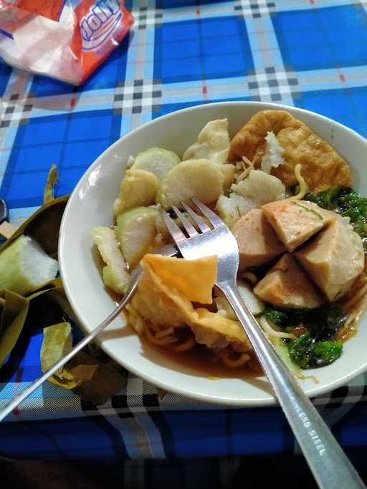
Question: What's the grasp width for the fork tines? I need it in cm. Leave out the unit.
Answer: 2.0

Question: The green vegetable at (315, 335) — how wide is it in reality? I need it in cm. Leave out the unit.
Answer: 4.4

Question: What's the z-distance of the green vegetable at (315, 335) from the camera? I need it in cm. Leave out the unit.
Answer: 32.6

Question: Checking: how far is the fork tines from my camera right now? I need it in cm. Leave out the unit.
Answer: 35.2

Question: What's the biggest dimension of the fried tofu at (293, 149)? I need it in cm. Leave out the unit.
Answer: 6.9

